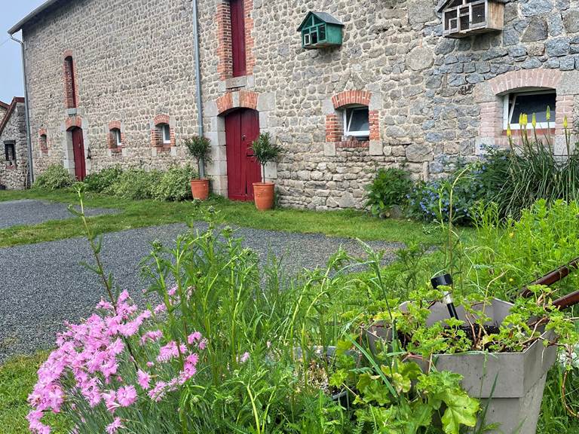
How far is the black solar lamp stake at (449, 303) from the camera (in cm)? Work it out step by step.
Edges: (444, 273), (451, 317)
True size ≈ 15.4 cm
Size in pixels = √((451 − 444)² + (317 − 273)²) = 45 px
Focal length ≈ 540 px
Depth = focal length × true size ÷ size in pixels = 540 × 15.4 ÷ 45 = 184.8 cm
